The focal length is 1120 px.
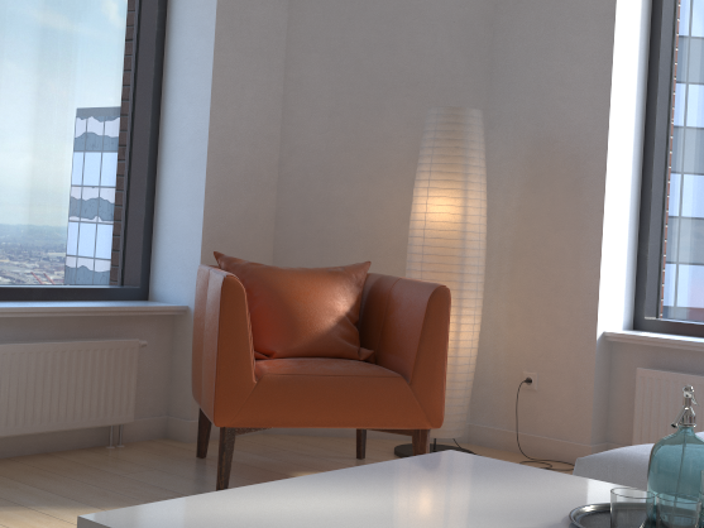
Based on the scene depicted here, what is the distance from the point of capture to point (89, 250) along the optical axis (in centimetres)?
509

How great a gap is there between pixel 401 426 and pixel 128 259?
5.70 feet

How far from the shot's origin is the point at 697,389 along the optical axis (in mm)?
4704

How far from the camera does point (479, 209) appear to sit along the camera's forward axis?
489cm

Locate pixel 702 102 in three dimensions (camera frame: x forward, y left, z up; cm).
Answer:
(515, -162, 75)

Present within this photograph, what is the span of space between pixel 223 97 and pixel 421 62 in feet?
3.26

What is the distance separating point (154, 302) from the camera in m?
5.10

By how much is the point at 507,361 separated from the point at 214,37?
201 cm

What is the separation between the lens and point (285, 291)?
4.39 meters

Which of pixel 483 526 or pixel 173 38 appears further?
pixel 173 38

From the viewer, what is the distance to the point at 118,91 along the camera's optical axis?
203 inches

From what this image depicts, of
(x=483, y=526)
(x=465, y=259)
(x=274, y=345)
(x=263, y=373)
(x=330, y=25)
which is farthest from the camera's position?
(x=330, y=25)

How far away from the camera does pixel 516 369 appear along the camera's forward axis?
5.24 meters

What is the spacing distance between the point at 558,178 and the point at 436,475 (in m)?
2.89

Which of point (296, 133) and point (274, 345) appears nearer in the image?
point (274, 345)

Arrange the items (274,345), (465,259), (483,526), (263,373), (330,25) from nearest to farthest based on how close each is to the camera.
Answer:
(483,526) → (263,373) → (274,345) → (465,259) → (330,25)

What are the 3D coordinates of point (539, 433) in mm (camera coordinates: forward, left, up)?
(5153, -856, -777)

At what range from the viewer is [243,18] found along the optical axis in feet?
16.6

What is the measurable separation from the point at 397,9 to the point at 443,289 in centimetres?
175

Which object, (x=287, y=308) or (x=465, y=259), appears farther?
(x=465, y=259)

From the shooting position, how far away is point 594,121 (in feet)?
16.4

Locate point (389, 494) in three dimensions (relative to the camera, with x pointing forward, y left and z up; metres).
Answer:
(2.24, -0.08, -0.46)

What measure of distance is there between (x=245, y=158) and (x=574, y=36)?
160cm
